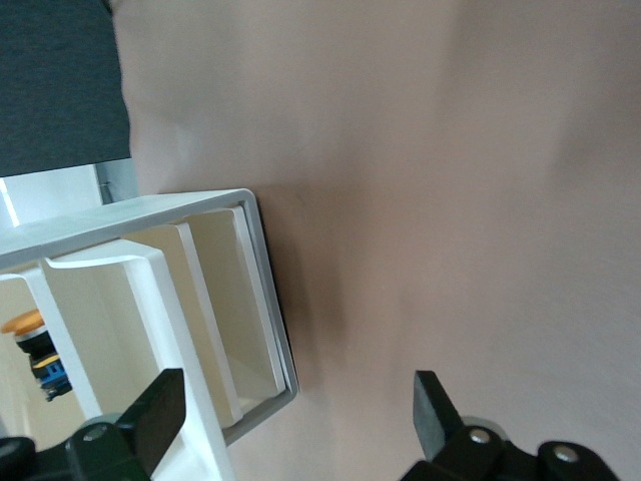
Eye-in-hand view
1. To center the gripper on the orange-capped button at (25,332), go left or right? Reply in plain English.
To line up with the orange-capped button at (25,332), the gripper must shift left.
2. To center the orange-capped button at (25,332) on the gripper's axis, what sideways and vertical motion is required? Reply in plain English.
To line the gripper up with the orange-capped button at (25,332) in its own frame, it should move 9.6 inches left and 1.1 inches down.
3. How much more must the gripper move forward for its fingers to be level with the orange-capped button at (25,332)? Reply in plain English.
The orange-capped button at (25,332) lies ahead of the gripper tips, along the gripper axis, by 6.4 inches.
